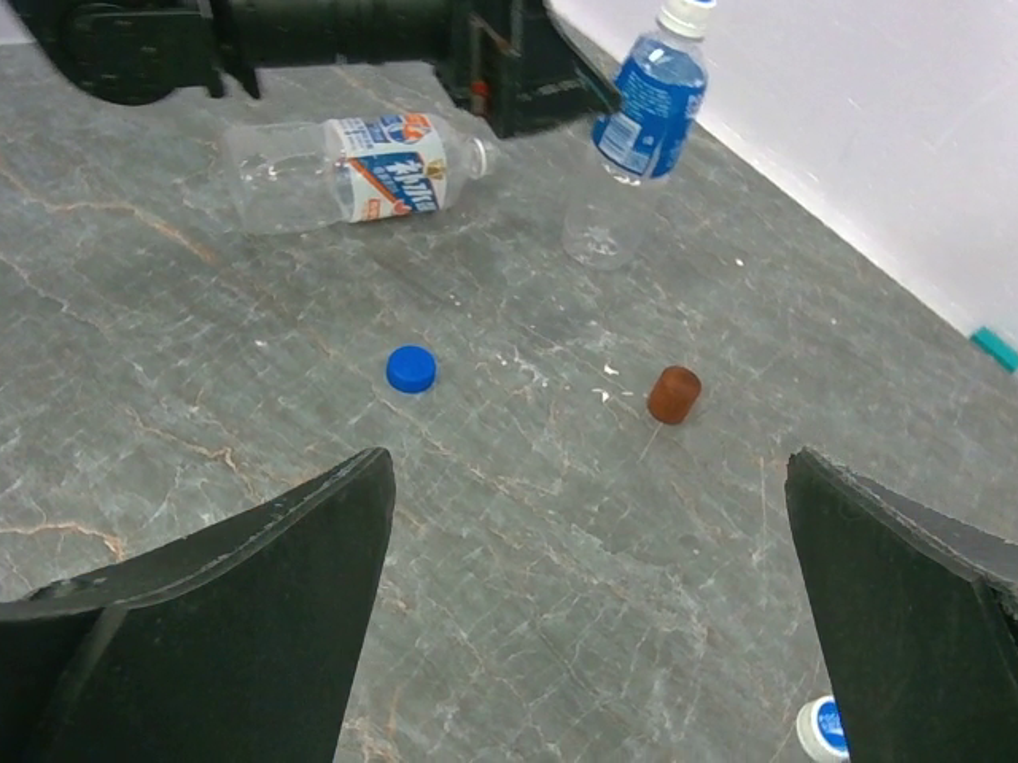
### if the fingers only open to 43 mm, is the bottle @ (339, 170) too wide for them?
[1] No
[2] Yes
[2] Yes

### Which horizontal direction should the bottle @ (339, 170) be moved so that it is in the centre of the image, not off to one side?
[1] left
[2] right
[2] right

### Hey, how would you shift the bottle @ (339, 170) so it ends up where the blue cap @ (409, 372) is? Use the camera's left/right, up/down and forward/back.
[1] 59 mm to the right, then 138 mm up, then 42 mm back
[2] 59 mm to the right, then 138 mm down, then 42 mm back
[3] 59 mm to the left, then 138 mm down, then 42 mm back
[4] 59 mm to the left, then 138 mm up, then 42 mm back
[2] 59 mm to the right, then 138 mm down, then 42 mm back

